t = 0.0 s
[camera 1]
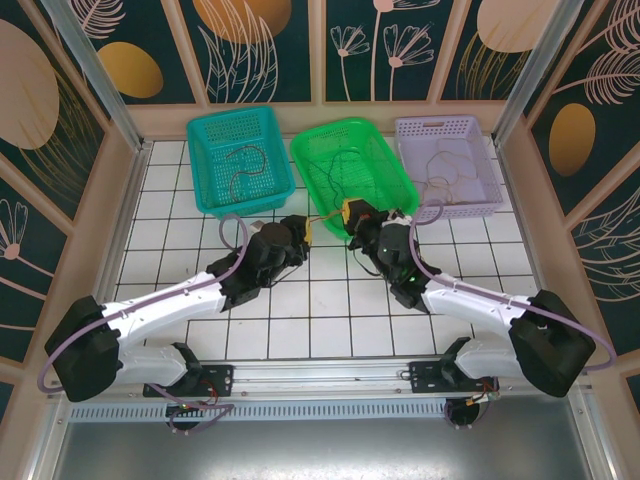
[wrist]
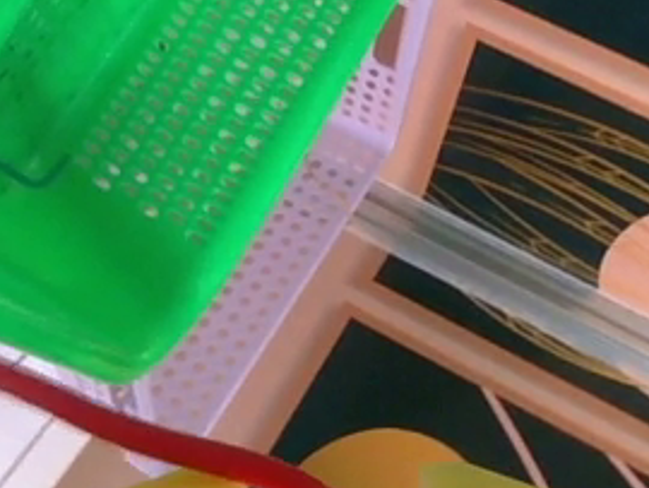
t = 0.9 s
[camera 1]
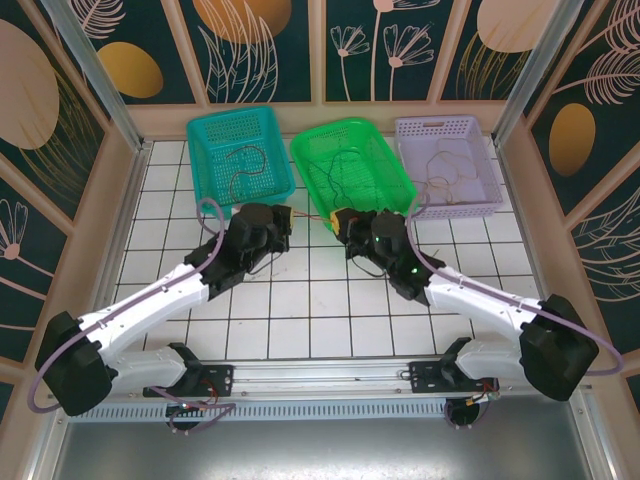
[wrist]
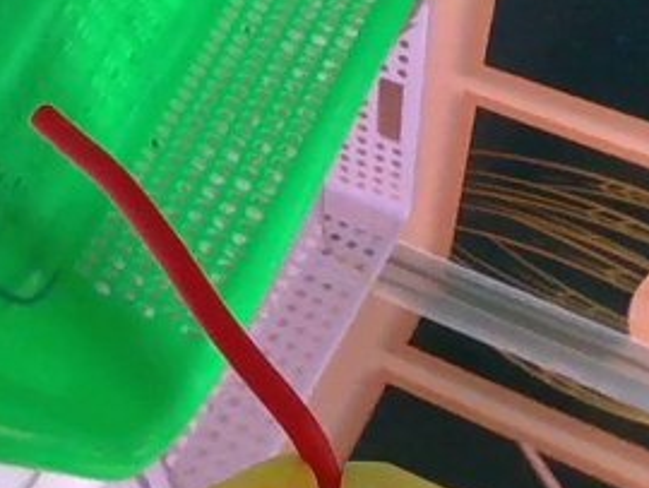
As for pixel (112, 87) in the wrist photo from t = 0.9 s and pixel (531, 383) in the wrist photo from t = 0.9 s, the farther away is pixel (531, 383) in the wrist photo from t = 0.9 s.
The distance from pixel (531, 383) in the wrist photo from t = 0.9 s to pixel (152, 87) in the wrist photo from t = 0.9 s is 52.2 centimetres.
